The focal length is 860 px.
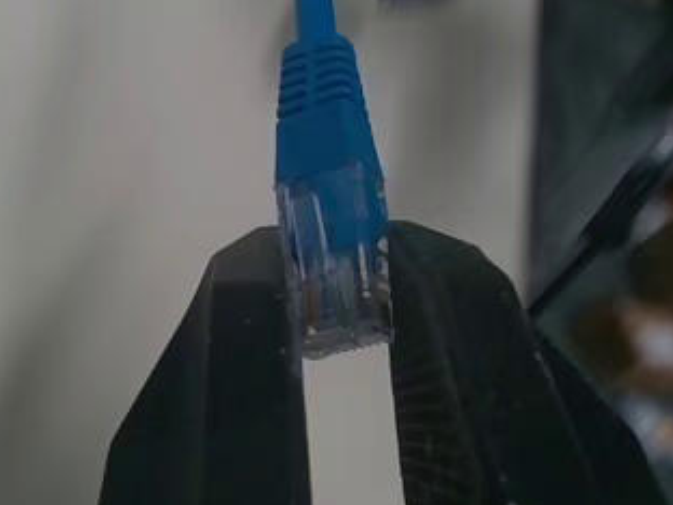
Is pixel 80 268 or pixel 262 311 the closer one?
pixel 262 311

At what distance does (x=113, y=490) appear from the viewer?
64mm

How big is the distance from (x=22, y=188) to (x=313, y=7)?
79 millimetres

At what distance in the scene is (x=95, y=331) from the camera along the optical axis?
0.159m

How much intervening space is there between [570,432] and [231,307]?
3.0cm

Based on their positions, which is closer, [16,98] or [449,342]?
[449,342]

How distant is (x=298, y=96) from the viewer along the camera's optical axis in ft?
0.349

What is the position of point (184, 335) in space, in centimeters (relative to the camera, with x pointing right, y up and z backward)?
(-1.3, -0.7, -7.5)

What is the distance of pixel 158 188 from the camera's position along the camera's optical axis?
19.0 centimetres

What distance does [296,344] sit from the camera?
7.7cm

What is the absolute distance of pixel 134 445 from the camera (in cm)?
6.6

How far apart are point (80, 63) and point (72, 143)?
27mm

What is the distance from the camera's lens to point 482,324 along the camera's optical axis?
76 mm

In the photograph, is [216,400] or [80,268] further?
[80,268]

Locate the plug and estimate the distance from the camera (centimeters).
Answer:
(333,266), 9.2 centimeters

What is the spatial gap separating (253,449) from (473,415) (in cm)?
1.7

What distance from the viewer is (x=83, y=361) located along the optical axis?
154mm

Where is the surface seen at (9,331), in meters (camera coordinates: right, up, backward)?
(-0.058, -0.014, -0.148)
